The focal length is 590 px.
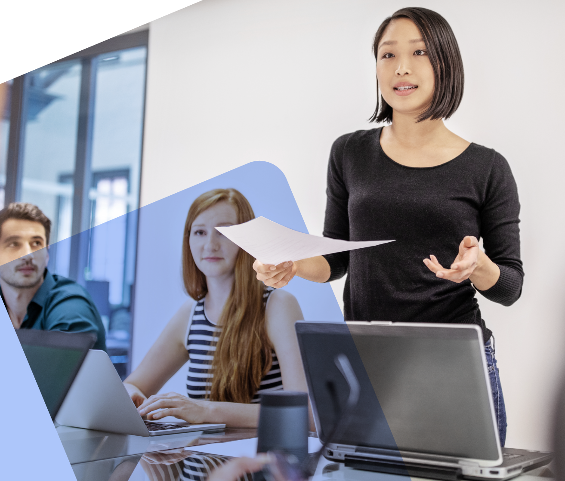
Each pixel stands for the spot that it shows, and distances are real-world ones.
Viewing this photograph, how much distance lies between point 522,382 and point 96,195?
1967 millimetres

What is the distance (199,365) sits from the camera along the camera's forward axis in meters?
1.37

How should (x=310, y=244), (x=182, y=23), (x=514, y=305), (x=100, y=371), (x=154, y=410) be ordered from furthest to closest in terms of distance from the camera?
(x=182, y=23) > (x=514, y=305) > (x=154, y=410) > (x=100, y=371) > (x=310, y=244)

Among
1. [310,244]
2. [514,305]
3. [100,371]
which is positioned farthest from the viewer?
[514,305]

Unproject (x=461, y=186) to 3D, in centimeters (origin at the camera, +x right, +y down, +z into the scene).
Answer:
(50, -15, 165)

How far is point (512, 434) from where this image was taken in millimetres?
1595

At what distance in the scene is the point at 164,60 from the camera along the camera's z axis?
97.8 inches

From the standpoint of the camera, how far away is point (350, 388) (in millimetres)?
864

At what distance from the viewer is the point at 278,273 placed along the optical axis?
41.3 inches

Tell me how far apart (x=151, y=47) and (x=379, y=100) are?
46.1 inches

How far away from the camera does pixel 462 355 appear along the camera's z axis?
814mm

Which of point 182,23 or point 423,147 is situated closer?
point 423,147

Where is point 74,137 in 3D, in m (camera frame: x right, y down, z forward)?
(-0.99, -0.49, 2.76)

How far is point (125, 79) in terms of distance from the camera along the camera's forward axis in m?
2.61

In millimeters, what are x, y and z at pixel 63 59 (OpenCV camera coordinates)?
(-1048, -864, 2757)

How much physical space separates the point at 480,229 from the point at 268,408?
3.62 feet

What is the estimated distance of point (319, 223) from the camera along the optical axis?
77.6 inches

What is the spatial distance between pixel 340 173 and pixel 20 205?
1.72m

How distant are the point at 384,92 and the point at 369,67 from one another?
119 millimetres

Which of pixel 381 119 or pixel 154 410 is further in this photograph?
pixel 381 119

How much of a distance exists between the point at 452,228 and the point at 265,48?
3.36ft

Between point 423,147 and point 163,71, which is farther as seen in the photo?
point 163,71

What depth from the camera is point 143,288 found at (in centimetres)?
150
